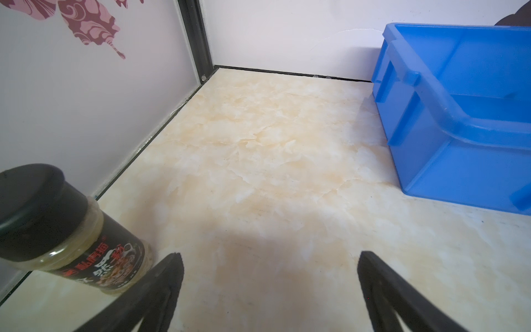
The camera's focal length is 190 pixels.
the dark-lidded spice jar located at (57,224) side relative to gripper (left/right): Left.
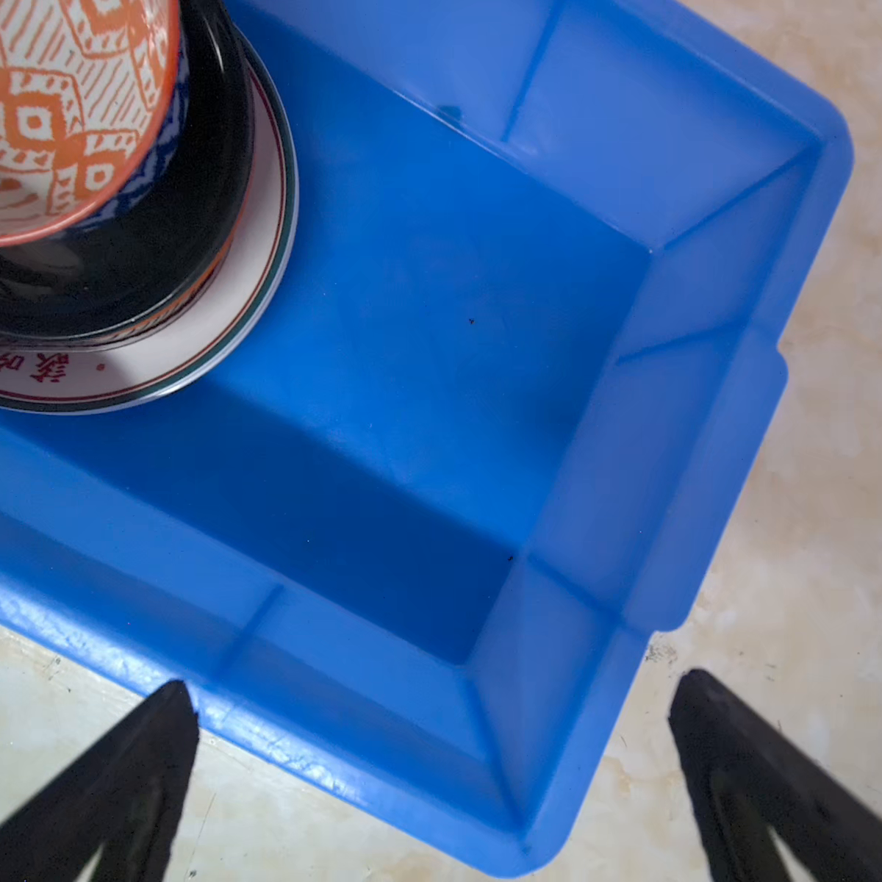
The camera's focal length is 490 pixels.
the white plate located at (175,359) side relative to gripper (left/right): Left.
